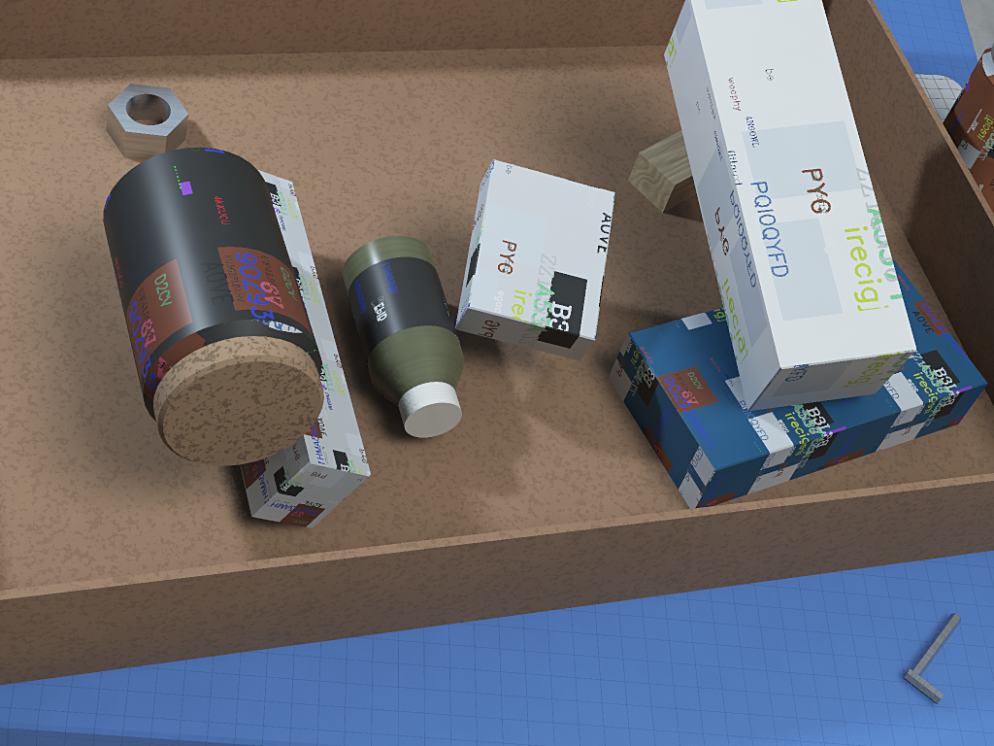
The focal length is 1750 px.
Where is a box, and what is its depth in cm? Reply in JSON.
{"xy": [536, 260], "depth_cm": 90.4}
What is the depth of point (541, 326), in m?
0.891
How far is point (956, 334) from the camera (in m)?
1.040
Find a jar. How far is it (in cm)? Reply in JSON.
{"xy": [213, 307], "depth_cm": 76.6}
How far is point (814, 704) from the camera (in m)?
0.865
